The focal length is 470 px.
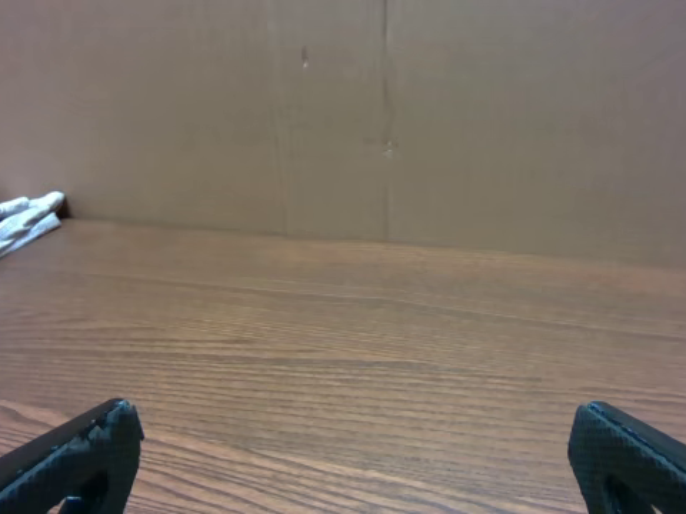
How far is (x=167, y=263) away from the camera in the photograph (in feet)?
2.00

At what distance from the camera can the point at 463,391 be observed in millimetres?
371

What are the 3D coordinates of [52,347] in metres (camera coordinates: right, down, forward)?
(-0.277, 0.087, 0.446)

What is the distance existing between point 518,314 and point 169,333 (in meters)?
0.35

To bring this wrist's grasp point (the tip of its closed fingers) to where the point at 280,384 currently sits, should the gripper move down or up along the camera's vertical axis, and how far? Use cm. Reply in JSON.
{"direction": "down", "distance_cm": 7.2}

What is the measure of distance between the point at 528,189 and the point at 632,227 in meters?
0.14

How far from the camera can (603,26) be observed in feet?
1.56

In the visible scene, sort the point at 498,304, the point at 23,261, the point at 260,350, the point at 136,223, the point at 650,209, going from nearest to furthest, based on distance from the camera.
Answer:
1. the point at 260,350
2. the point at 498,304
3. the point at 650,209
4. the point at 23,261
5. the point at 136,223

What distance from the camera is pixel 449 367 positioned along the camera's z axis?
1.312 feet

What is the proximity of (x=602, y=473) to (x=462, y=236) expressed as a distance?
0.55 m

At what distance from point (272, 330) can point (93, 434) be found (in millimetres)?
384

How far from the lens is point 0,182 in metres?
0.80

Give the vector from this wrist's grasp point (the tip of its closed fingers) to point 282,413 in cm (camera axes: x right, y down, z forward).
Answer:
(-4.9, 8.6, 26.2)

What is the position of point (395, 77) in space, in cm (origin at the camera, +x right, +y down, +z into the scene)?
(6.3, -21.5, 55.2)

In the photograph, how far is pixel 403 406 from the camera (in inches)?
14.12

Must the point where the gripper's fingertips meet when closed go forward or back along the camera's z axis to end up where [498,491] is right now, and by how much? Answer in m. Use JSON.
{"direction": "forward", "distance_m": 0.193}

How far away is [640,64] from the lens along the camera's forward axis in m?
0.48

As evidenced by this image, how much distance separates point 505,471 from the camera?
0.986 ft

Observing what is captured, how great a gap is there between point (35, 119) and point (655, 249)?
0.90m

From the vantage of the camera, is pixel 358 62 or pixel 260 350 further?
pixel 358 62

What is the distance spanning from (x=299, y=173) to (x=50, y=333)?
0.35m

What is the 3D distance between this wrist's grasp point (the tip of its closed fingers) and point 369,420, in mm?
268

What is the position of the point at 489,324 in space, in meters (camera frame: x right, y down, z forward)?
(0.145, 0.067, 0.455)

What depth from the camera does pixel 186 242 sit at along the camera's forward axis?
2.215 feet

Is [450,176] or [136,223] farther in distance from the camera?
[136,223]

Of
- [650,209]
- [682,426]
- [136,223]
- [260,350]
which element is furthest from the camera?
[136,223]

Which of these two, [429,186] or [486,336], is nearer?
[486,336]
